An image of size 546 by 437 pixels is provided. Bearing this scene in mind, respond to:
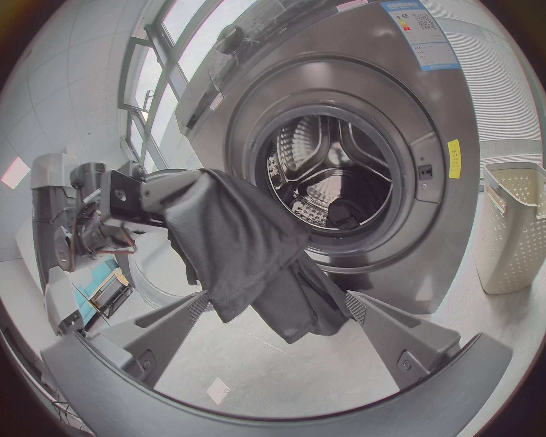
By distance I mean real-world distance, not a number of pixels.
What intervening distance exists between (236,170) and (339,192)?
40.0cm

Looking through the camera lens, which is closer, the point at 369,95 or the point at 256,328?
the point at 369,95

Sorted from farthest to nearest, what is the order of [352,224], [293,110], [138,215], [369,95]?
1. [352,224]
2. [293,110]
3. [369,95]
4. [138,215]

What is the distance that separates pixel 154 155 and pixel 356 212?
10.078 ft

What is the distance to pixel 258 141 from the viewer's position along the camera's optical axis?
0.271 m

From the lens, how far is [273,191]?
0.418 meters

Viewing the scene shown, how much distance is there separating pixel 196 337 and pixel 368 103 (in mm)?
1084

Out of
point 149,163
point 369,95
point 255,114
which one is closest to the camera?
point 369,95

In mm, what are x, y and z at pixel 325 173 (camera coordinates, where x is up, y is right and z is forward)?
(168, 197, 533)

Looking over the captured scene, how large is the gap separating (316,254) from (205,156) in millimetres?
409

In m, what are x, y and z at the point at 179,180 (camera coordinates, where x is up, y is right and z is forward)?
(0.037, -0.091, 0.126)

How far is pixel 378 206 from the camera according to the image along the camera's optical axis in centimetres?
33.4

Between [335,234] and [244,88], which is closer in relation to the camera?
[244,88]

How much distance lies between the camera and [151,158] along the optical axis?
6.757 feet

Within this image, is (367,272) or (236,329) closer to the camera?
(367,272)

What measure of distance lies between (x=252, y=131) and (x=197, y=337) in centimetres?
96.1

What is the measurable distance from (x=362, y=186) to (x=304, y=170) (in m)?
0.241

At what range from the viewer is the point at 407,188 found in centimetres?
17.8

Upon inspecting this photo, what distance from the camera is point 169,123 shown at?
148.8 centimetres

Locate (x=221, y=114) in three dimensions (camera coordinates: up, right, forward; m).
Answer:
(0.222, -0.110, 0.266)

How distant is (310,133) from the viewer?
0.469m

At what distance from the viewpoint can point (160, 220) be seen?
0.449 ft

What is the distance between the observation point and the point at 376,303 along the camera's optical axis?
2.75 inches
